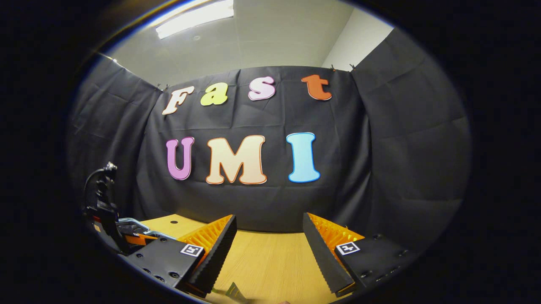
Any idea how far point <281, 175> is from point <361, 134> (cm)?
Just about 58.8 centimetres.

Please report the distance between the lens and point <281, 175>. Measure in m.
Its depth is about 0.706 metres.

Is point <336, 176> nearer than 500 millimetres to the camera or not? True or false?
False

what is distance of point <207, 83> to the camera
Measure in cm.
Somewhere near 87.8 centimetres.

